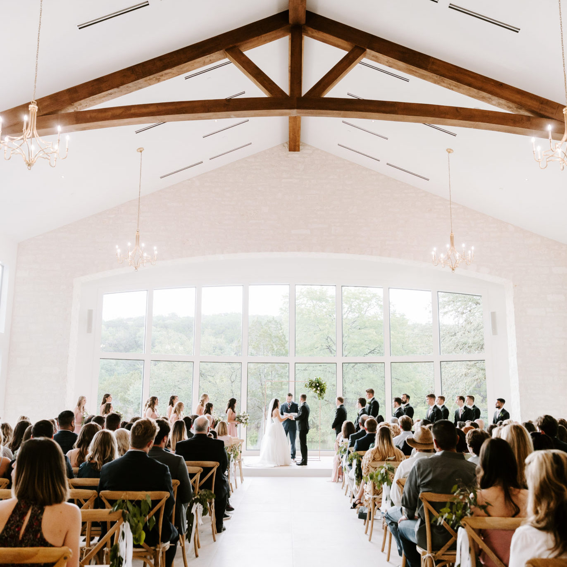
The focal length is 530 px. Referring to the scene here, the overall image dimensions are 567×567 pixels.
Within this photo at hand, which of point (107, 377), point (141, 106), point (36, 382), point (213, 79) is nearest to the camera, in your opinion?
point (141, 106)

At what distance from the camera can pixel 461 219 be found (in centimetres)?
1088

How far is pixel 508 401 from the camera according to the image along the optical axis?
37.0ft

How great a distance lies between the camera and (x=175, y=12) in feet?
21.1

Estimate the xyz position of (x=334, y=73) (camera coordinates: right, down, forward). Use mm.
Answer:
(700, -2854, 7223)

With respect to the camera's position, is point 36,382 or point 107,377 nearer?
point 36,382

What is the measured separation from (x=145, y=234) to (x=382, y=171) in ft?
16.7

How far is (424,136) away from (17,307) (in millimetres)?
8198

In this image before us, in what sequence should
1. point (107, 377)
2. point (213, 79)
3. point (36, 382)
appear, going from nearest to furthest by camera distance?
point (213, 79) → point (36, 382) → point (107, 377)

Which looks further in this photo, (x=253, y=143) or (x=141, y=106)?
(x=253, y=143)

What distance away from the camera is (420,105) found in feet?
23.4

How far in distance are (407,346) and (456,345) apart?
106 centimetres

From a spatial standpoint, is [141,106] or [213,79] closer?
[141,106]

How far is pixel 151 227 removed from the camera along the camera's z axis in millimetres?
10961

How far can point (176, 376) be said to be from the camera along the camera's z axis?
12180mm

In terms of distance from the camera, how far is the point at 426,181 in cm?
1062

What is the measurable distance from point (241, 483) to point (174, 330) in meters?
4.69

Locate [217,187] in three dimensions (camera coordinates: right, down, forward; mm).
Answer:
(-1403, -2032, 11227)

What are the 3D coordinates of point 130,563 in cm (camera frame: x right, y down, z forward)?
(-89, 163, 309)

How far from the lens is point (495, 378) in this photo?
11453 millimetres

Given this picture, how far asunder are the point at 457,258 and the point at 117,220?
671 cm

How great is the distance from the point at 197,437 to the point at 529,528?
363cm

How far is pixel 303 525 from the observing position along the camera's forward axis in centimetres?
584
